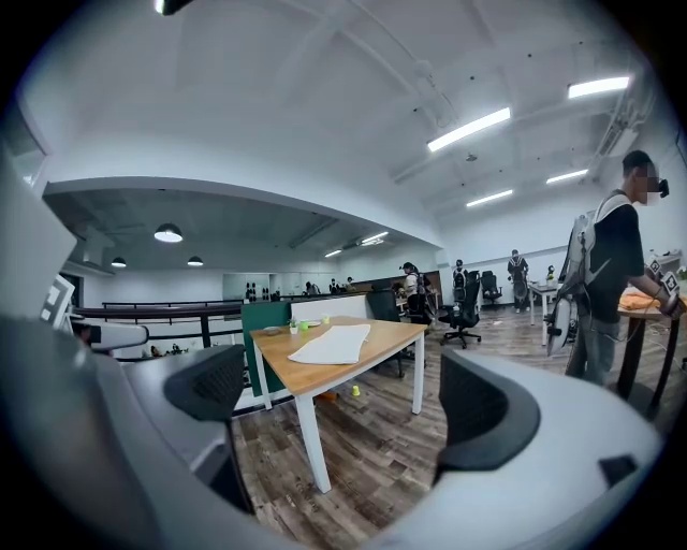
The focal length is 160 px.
Where in the image do you see any towel, and how far from the camera (in feet)?
(332,344), 2.8 feet

